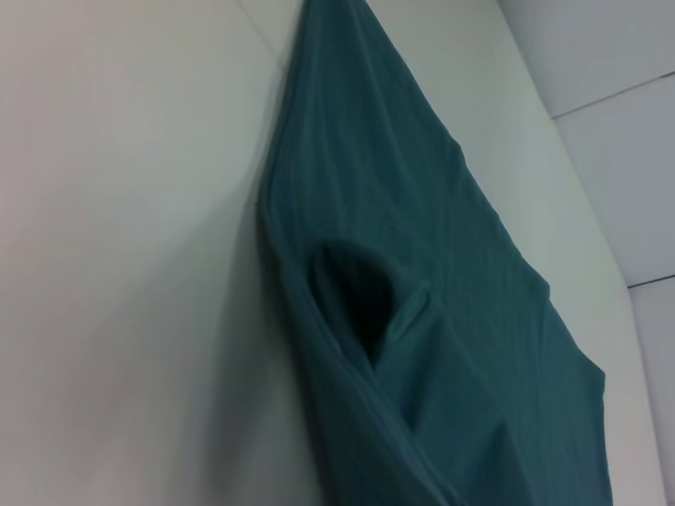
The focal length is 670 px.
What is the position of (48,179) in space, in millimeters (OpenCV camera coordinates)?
(-80, -20, 186)

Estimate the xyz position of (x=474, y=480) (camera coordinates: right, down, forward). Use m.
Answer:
(0.061, 0.102, 0.304)

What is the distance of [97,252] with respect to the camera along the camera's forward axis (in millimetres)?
194

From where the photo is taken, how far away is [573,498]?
53.0 centimetres

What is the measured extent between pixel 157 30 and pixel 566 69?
0.760 meters

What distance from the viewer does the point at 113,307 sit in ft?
0.635

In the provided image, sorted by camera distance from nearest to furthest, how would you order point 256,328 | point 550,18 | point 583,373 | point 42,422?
point 42,422
point 256,328
point 583,373
point 550,18

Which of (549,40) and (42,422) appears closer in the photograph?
(42,422)

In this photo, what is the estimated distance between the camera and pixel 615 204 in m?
1.032

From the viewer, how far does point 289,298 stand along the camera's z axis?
0.865ft

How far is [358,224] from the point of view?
339 mm

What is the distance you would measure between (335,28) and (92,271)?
23.5cm

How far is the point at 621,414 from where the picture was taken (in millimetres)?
800

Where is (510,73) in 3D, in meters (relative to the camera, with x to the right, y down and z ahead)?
(0.200, -0.208, 0.789)

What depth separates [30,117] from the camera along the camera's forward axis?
18.7 centimetres

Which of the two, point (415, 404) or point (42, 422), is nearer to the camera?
point (42, 422)

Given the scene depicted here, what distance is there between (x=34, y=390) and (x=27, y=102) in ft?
0.262

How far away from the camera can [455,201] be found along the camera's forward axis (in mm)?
484

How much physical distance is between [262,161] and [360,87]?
12.4cm

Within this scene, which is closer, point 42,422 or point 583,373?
point 42,422

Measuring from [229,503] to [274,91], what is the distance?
18.2 centimetres

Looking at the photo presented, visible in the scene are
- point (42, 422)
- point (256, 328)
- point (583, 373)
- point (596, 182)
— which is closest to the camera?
point (42, 422)

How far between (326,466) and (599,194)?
87.4 centimetres
